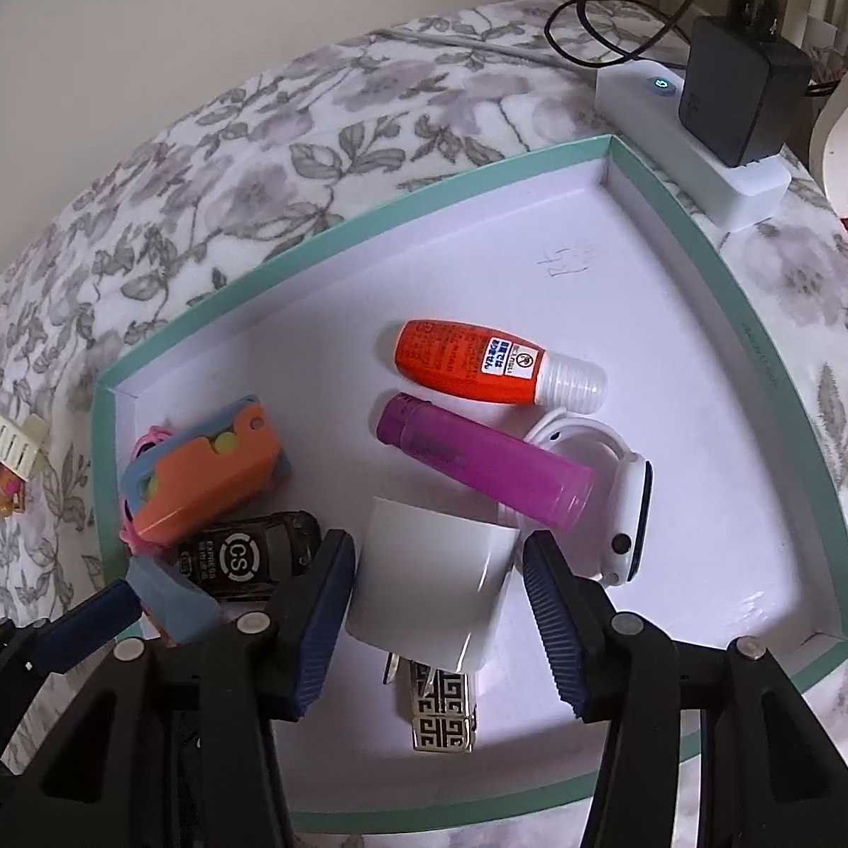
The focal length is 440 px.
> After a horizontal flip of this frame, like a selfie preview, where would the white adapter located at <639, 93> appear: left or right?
Left
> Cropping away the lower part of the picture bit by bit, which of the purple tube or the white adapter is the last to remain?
The white adapter
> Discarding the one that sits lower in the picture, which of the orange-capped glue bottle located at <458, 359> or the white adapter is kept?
The white adapter
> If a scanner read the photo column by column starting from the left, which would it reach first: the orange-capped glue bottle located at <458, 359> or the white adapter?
The orange-capped glue bottle
